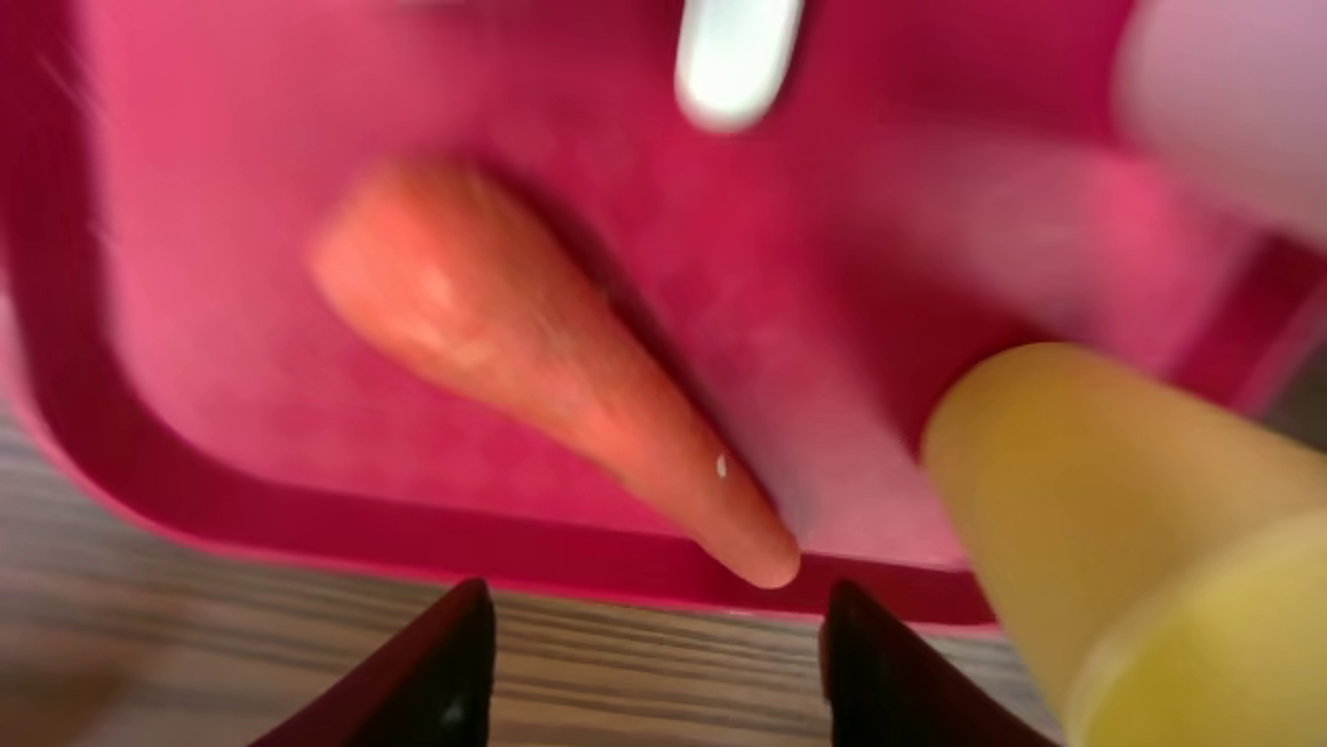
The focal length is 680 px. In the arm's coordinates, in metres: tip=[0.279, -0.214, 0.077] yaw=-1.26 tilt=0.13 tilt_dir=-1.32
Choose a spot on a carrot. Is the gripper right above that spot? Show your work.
Carrot: at (448, 279)
Where the gripper would land: (627, 415)
Gap right in the image ≈ -0.032 m
Gap up in the image ≈ 0.034 m
Image right, in the arm's axes = (cos(yaw), sin(yaw)) = (cos(-1.26), sin(-1.26)) = (0.306, -0.952)
Image up, in the arm's axes = (-sin(yaw), cos(yaw)) = (0.952, 0.306)
Move = gap right · image right + gap up · image up = -0.032 · (0.306, -0.952) + 0.034 · (0.952, 0.306) = (0.023, 0.041) m
New position = tip + move = (0.279, -0.214) + (0.023, 0.041) = (0.302, -0.173) m
Length of the move = √(0.023² + 0.041²) = 0.047 m
Lined up (within 0.02 m)? 0.047 ≥ 0.02, so no
